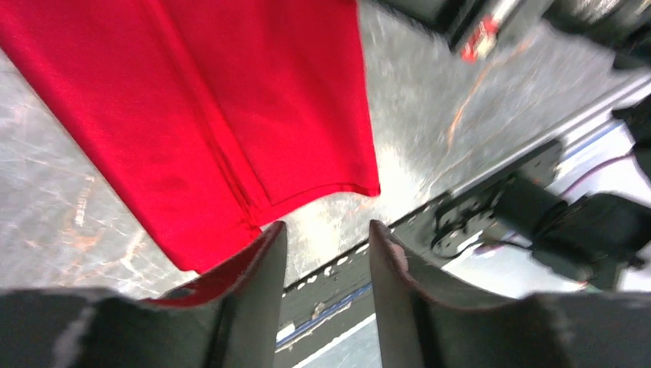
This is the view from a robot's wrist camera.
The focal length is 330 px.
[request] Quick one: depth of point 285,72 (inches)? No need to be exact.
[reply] 8 in.
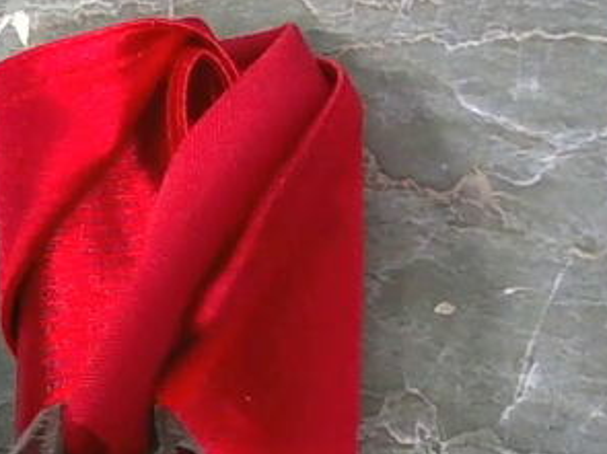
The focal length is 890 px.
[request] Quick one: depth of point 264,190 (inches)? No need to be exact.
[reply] 6 in.
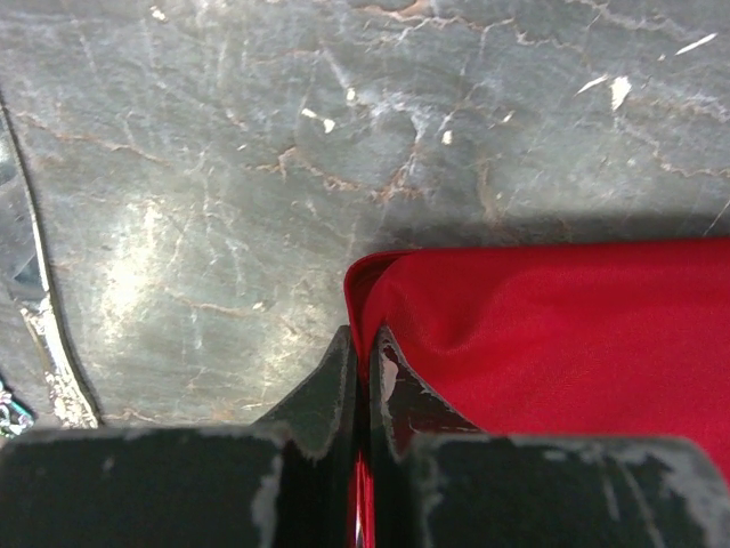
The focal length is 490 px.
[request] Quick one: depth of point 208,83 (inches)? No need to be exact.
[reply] 5 in.
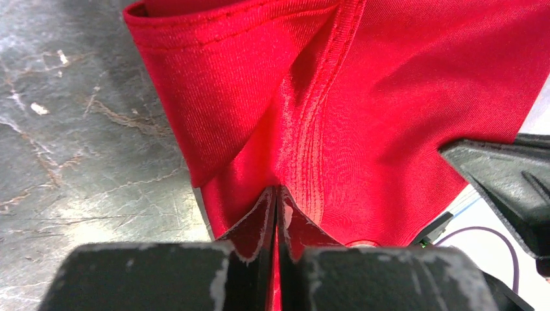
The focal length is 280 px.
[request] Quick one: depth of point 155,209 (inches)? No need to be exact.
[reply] 5 in.
